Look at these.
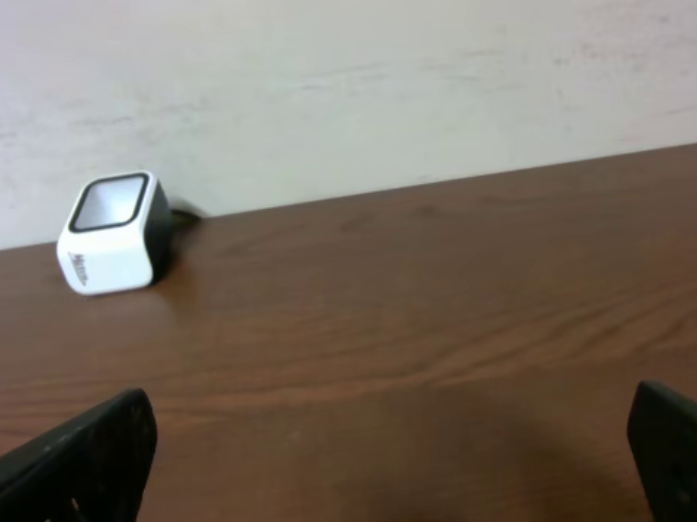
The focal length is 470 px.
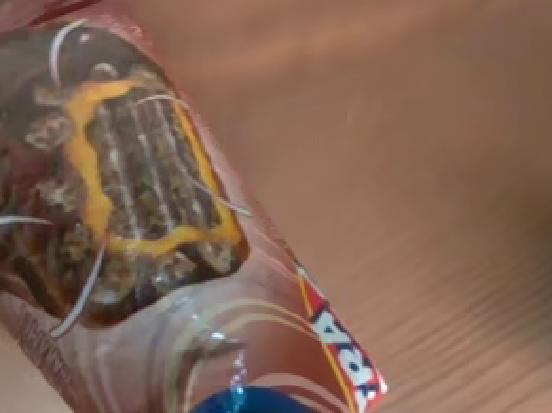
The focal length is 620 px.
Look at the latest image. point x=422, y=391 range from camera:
9.8 inches.
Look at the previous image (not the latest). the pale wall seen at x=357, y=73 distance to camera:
20.7 inches.
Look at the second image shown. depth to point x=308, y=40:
9.9 inches.
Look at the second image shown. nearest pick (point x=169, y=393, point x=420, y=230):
Point x=169, y=393.
